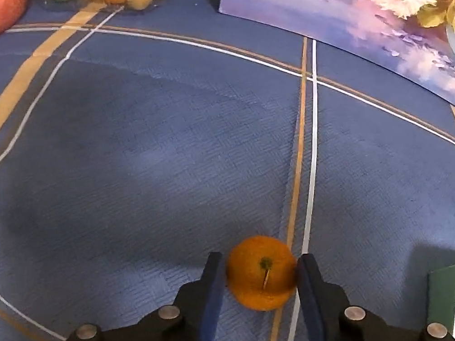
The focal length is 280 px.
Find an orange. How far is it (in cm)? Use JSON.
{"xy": [262, 265], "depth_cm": 12.0}
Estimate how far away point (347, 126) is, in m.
0.199
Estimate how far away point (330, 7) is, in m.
0.219
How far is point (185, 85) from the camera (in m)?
0.181
